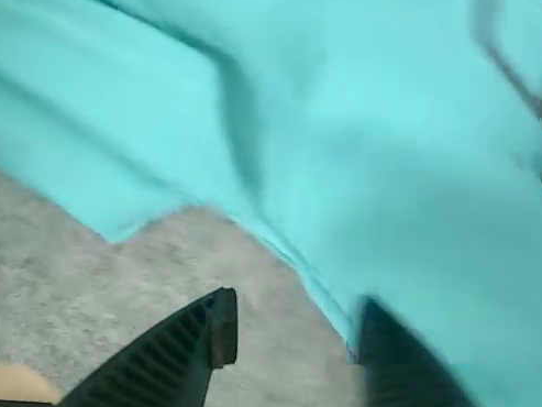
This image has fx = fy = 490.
[INFO] measured depth of the point at <291, 158>: 17.1 cm
[INFO] the point at <531, 286>–the point at <532, 267> distance: 0.8 cm
[INFO] closer to camera (the point at <532, 267> vs the point at <417, 30>): the point at <417, 30>
